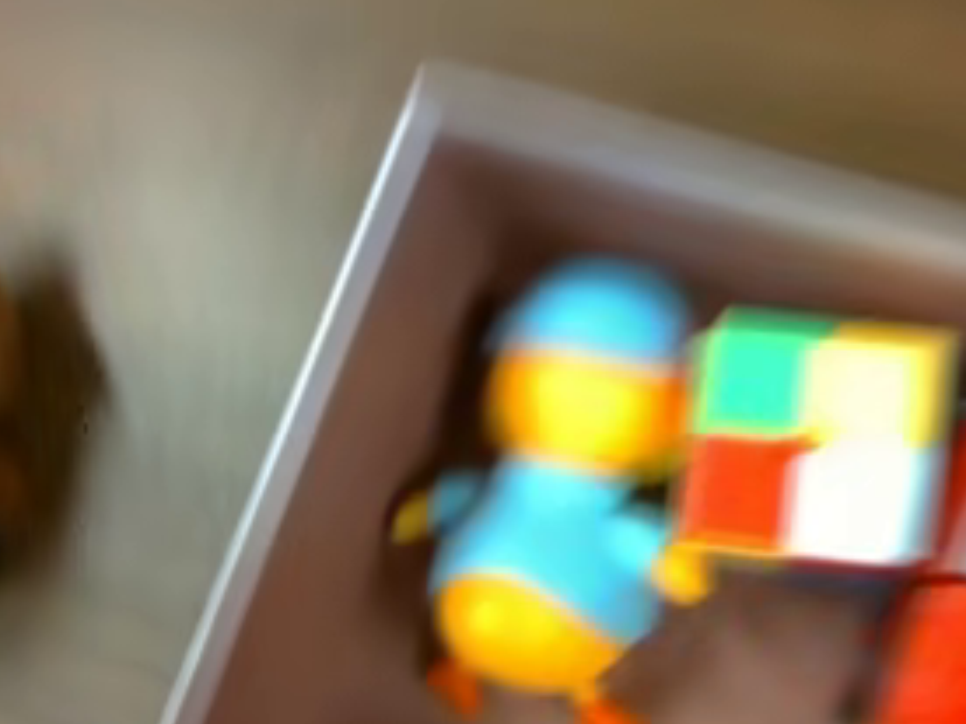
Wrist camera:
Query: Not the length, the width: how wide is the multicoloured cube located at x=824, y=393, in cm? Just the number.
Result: 5.3
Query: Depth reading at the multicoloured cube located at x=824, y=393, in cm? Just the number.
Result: 24.9
